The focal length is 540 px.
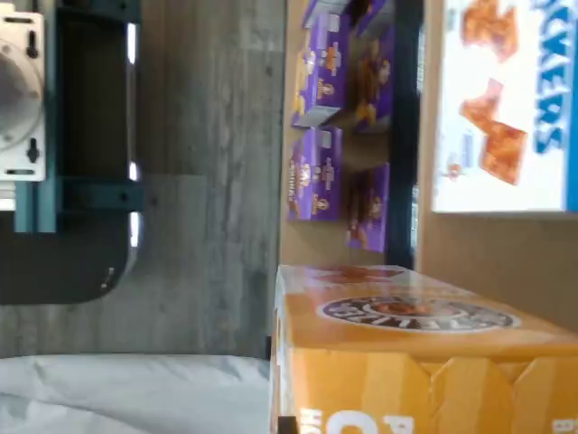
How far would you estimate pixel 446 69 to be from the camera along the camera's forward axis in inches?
13.84

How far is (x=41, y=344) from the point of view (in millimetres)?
1003

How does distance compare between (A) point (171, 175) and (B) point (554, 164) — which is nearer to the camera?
(B) point (554, 164)

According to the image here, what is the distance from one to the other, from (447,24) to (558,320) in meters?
0.214

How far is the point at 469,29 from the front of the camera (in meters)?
0.323

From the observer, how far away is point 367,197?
91.3cm

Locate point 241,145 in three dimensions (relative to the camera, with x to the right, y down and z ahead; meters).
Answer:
(-0.108, -0.160, 1.064)

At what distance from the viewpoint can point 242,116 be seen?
1063mm

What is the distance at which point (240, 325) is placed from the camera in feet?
3.499

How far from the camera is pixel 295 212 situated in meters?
0.908

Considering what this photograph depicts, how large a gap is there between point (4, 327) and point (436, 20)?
0.939 meters

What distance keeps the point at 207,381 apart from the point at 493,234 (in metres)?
0.732

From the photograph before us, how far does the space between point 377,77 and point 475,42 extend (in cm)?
60.5

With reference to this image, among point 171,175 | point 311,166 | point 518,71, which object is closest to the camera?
point 518,71

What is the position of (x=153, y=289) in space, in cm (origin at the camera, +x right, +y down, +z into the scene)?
(-27.1, 12.0, 103.7)

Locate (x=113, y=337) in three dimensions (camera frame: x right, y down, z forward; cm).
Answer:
(-34.3, 20.7, 102.5)

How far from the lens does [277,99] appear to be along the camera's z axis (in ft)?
3.531

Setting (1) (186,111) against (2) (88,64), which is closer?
(2) (88,64)

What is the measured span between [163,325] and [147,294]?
0.068 metres

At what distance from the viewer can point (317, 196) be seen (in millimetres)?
811

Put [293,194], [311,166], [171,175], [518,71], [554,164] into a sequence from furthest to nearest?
[171,175], [293,194], [311,166], [518,71], [554,164]

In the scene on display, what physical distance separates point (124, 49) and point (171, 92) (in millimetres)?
330
